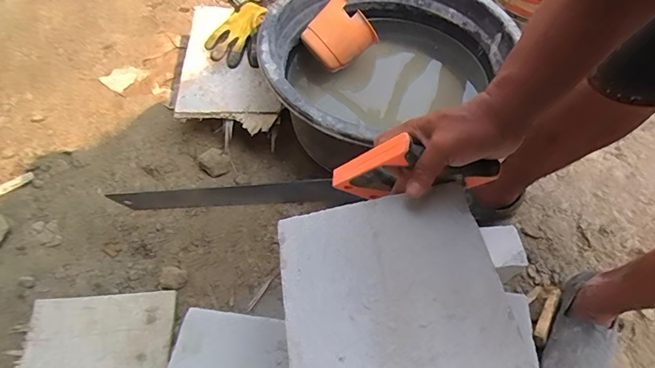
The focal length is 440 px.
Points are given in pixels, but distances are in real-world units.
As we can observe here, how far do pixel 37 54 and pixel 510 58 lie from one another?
1175mm

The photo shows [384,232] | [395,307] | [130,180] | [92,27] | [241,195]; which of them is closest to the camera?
[395,307]

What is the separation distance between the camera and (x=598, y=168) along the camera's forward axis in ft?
3.321

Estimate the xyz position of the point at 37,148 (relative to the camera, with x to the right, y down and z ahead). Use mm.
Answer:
(-622, -75, 933)

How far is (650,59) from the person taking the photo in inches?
20.62

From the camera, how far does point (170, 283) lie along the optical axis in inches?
30.69

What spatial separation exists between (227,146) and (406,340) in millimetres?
701

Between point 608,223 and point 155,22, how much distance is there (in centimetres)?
122.8

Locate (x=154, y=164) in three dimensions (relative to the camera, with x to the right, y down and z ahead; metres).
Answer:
(-0.375, -0.041, 0.941)

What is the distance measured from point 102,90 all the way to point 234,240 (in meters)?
0.540

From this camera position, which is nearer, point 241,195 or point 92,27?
point 241,195

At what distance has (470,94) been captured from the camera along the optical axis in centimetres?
95.8

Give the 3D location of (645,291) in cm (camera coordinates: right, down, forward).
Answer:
(44.8, 15.2, 61.3)

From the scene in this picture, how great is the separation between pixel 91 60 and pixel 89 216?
0.458 meters

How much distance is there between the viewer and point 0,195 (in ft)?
2.859

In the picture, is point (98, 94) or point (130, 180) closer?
point (130, 180)

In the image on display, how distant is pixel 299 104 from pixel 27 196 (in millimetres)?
604

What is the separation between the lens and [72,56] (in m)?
1.126

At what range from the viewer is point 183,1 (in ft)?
4.174

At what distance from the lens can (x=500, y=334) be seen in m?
0.363

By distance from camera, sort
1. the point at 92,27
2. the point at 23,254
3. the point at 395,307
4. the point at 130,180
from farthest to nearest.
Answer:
the point at 92,27 → the point at 130,180 → the point at 23,254 → the point at 395,307

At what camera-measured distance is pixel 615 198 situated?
0.962 meters

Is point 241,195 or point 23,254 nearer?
point 241,195
